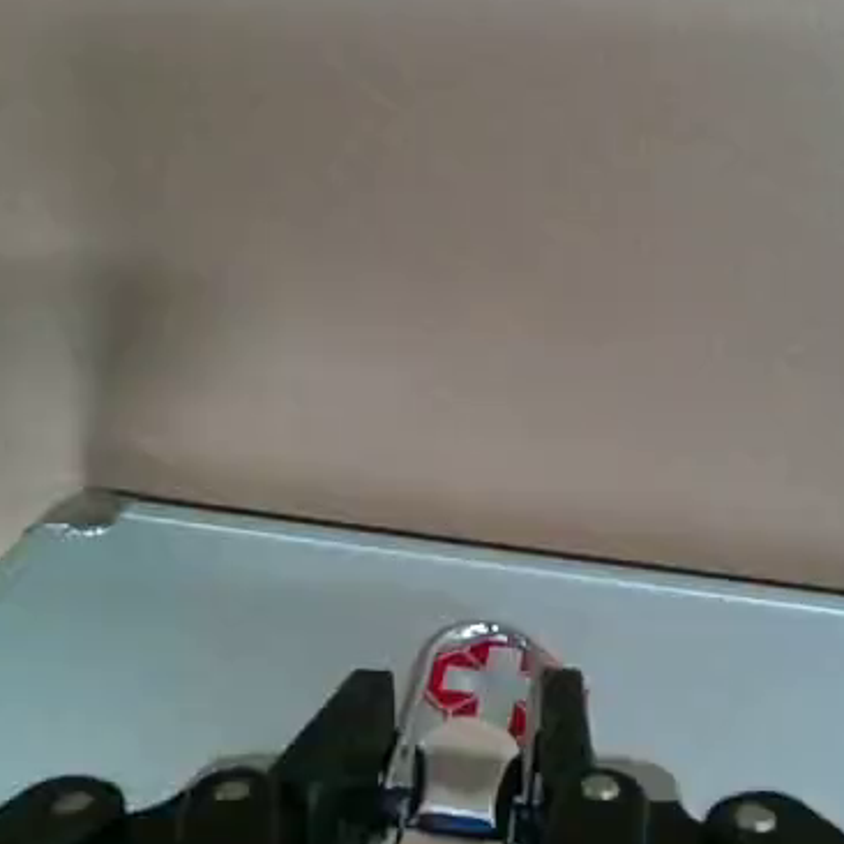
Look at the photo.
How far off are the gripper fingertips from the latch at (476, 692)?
My estimate: 1.6 cm.
